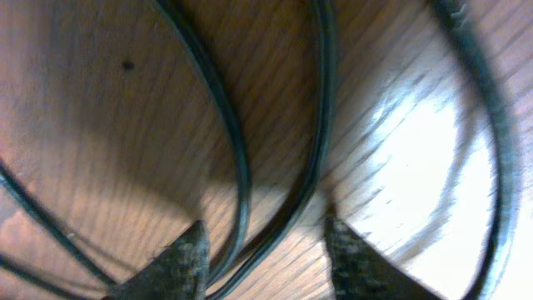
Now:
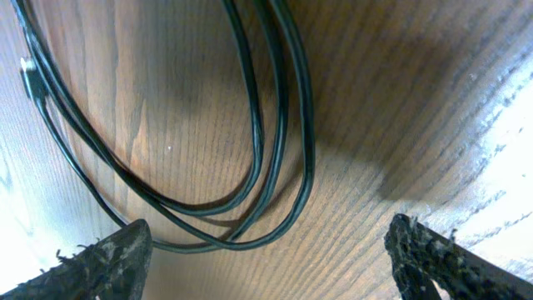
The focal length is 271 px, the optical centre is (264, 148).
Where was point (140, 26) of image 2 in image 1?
[31, 97]
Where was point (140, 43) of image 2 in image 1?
[29, 117]
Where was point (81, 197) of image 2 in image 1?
out of view
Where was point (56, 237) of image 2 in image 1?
out of view
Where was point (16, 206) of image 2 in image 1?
out of view
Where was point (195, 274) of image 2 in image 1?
out of view
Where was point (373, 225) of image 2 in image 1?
out of view
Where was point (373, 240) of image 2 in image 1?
out of view
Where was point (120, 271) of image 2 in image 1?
on the gripper
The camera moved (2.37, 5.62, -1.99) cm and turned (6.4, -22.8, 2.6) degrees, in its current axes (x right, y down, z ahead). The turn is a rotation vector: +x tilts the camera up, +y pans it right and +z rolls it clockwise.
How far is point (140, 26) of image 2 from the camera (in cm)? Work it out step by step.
Same point in image 1: (31, 97)
Lens distortion: small
With the camera's turn undone = (31, 97) rotated by (-6.4, 22.8, -2.6) degrees = (177, 141)
Parallax in y = 141 - 26 = 115 px
Pixels from centre = 141 - 148 = -7 px
Depth = (focal length * move down - pixels from centre * move ahead) / parallax = (271 * 5.62 - (-7) * (-1.99)) / 115 = (1523.02 - 13.93) / 115 = 1509.09 / 115 = 13.1 cm
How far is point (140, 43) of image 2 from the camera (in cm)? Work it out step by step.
Same point in image 1: (29, 117)
Lens distortion: small
With the camera's turn undone = (29, 117) rotated by (-6.4, 22.8, -2.6) degrees = (176, 157)
Parallax in y = 157 - 43 = 114 px
Pixels from centre = 157 - 148 = 9 px
Depth = (focal length * move down - pixels from centre * move ahead) / parallax = (271 * 5.62 - 9 * (-1.99)) / 114 = (1523.02 - (-17.91)) / 114 = 1540.93 / 114 = 13.5 cm
